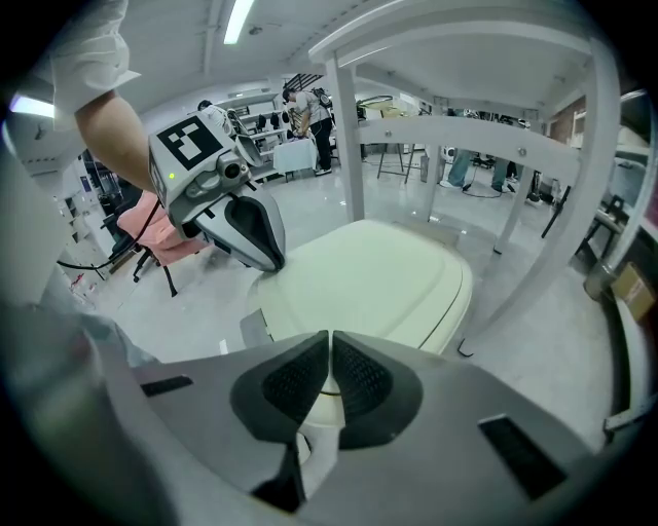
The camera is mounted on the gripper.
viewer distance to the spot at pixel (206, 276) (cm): 88.0
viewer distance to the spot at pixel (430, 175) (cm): 82.3
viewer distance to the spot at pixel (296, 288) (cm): 16.4
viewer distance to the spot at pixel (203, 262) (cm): 101.8
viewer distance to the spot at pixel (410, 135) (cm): 24.4
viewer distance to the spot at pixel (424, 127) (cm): 21.7
